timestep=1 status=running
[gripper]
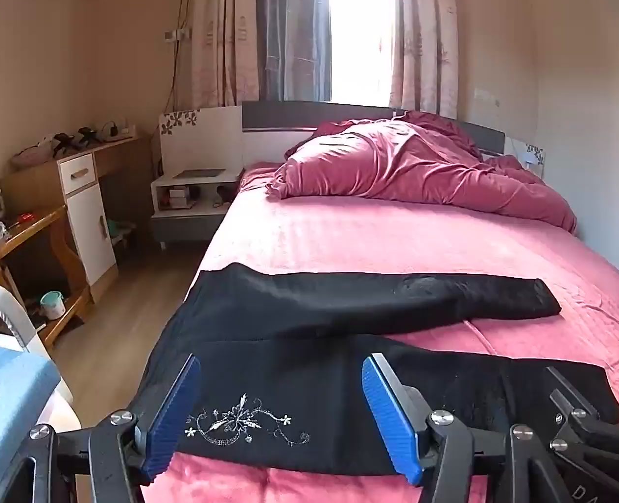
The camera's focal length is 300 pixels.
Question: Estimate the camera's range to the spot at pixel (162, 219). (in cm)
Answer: about 163.2 centimetres

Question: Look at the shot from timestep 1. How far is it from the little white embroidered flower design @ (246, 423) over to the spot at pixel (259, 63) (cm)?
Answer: about 201.1 centimetres

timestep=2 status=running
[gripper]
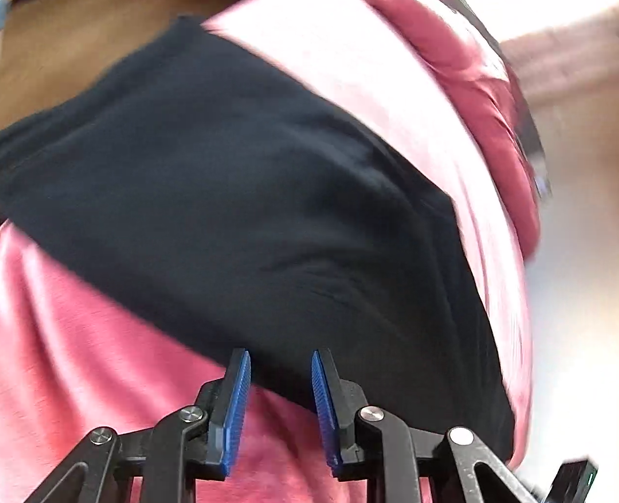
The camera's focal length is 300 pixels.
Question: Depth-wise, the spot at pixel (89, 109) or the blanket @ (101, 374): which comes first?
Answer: the blanket @ (101, 374)

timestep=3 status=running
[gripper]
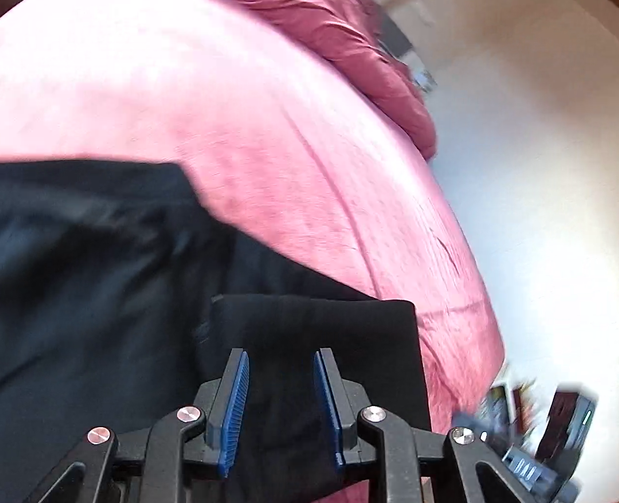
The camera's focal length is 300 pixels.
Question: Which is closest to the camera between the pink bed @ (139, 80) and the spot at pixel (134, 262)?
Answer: the spot at pixel (134, 262)

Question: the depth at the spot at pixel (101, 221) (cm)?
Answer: about 15.9 centimetres

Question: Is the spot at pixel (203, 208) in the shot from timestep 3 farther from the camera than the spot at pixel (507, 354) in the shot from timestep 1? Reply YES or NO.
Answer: NO

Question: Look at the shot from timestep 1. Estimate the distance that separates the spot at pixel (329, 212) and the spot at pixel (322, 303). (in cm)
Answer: about 55.9 centimetres

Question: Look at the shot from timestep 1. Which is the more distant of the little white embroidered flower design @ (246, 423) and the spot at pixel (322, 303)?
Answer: the spot at pixel (322, 303)

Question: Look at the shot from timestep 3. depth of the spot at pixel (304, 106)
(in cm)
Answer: about 55.4 centimetres

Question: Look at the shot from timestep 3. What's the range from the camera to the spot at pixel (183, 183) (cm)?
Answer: about 24.2 centimetres

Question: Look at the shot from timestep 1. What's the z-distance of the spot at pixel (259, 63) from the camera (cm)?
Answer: about 168.9 centimetres

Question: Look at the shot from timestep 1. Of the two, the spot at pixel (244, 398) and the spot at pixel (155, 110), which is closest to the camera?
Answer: the spot at pixel (244, 398)

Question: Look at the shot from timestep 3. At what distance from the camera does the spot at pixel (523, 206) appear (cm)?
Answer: about 178.1 centimetres

